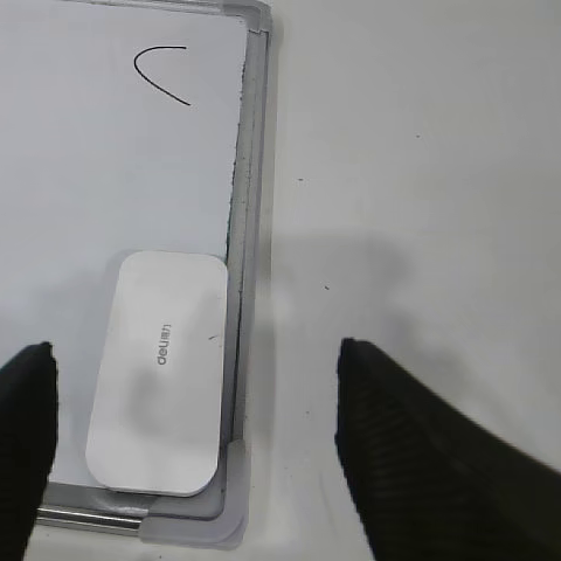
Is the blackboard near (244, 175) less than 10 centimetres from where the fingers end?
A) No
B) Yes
A
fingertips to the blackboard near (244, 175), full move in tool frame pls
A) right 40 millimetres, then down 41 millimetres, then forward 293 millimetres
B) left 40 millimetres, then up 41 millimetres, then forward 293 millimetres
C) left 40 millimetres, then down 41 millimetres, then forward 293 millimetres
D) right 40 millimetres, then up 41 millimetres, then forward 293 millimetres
A
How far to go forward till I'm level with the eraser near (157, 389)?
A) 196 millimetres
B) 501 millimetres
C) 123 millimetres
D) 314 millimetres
C
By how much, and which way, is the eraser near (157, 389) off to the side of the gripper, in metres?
Left 0.016 metres.
